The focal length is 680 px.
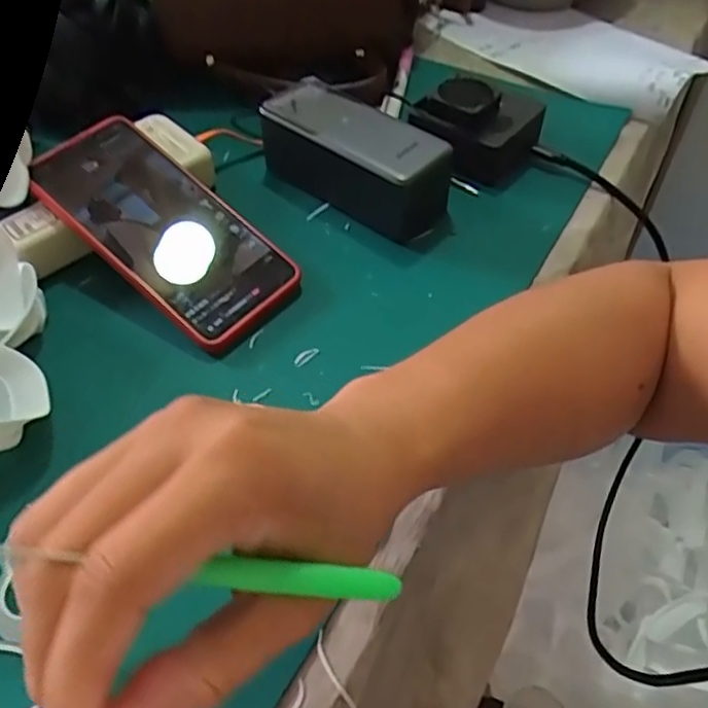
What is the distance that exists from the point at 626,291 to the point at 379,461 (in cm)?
19.8

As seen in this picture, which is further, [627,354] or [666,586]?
[666,586]

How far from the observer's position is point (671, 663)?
2.124ft

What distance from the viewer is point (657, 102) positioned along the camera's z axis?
52.0cm

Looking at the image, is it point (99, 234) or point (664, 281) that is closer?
point (664, 281)

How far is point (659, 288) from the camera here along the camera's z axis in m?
0.36

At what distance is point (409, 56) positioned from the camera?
56.7 centimetres

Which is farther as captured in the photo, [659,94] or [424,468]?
[659,94]

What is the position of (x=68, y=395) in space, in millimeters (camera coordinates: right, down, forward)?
(-152, 22, 362)

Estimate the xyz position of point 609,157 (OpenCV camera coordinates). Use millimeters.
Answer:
(200, -153, 532)

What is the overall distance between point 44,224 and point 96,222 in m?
0.03

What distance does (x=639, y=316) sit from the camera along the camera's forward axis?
0.34 metres

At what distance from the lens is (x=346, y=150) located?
42.2cm

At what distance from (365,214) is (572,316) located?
17.0 cm

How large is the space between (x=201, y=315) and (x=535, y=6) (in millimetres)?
461

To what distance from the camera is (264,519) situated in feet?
0.57

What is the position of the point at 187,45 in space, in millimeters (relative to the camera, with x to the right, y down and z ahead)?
(-131, -243, 537)

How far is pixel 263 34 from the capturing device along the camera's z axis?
504mm

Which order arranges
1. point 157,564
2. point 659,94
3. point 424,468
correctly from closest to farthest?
point 157,564, point 424,468, point 659,94

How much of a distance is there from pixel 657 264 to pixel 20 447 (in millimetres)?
342

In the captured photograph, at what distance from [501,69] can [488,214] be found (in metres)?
0.19

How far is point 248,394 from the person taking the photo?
36.7cm

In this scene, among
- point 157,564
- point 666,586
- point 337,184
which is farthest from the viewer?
point 666,586
